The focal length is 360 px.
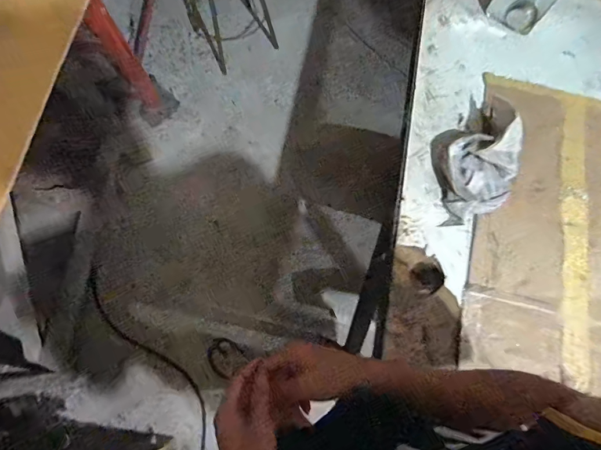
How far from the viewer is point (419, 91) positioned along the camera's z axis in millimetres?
745

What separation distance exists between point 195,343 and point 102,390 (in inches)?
13.15

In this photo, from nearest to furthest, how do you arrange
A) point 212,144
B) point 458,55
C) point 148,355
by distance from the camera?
point 458,55 → point 148,355 → point 212,144

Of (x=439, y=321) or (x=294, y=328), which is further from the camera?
(x=294, y=328)

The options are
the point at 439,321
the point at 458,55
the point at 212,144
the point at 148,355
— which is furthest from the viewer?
the point at 212,144

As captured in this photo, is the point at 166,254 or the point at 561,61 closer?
the point at 561,61

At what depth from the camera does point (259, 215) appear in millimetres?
1502

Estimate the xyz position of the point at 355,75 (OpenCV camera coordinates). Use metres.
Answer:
(0.261, -0.714, 1.697)

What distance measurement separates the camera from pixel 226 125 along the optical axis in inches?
62.51

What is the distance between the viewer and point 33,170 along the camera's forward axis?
1.236 metres

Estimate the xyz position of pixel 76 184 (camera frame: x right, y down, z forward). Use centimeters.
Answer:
(-82.0, -15.0, 134.2)

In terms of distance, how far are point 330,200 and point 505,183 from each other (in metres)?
0.896

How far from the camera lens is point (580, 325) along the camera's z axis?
0.624 metres

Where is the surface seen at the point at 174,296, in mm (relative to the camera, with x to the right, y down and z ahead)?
(-487, 274, 1432)

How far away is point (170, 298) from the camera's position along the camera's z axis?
1.430 meters

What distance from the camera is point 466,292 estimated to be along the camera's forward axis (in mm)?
646

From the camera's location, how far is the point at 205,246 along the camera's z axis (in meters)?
1.473

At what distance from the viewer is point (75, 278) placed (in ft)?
4.364

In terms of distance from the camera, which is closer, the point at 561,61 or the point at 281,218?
the point at 561,61

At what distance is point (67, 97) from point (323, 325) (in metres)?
1.216

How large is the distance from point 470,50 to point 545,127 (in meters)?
0.227

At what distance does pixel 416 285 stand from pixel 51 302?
1.223m

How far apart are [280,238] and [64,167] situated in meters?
0.825
